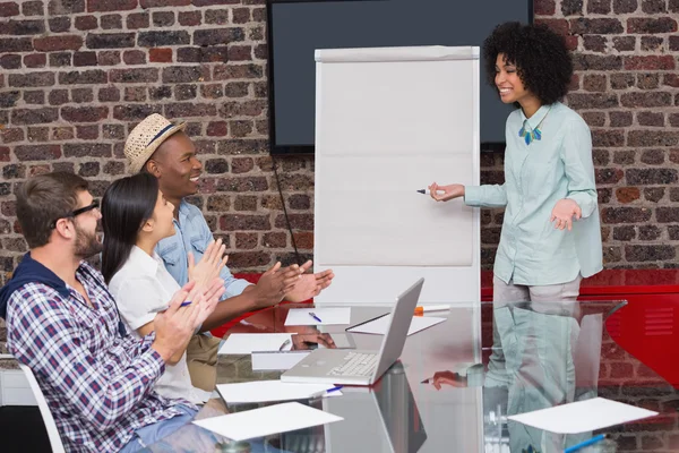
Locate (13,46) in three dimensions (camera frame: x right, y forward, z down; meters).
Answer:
(-1.60, 4.17, -0.88)

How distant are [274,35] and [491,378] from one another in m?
2.43

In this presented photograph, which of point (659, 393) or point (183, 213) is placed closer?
point (659, 393)

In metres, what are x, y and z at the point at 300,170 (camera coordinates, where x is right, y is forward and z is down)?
(-0.19, 4.11, -0.27)

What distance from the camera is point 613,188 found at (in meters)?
4.05

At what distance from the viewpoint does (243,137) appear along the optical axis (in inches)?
162

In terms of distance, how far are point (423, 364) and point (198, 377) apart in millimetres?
884

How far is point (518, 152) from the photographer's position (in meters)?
3.39

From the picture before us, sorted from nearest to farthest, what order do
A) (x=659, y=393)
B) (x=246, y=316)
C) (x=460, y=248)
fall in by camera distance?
(x=659, y=393)
(x=246, y=316)
(x=460, y=248)

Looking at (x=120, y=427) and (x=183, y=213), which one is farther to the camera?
(x=183, y=213)

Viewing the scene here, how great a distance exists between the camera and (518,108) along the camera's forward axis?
3518 mm

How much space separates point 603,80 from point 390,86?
3.43ft

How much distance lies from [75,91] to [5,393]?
158cm

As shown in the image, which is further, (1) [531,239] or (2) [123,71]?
(2) [123,71]

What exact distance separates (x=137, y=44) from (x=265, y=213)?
3.36 feet

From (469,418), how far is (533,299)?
1.70 meters

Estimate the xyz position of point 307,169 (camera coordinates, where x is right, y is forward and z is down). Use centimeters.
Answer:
(-16, 411, -28)

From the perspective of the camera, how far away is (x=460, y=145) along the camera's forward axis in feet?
12.1

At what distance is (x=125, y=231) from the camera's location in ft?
8.17

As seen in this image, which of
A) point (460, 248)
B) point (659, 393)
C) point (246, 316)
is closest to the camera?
point (659, 393)

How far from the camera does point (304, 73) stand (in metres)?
4.04

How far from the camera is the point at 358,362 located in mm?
2180

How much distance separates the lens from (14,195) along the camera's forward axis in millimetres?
4215
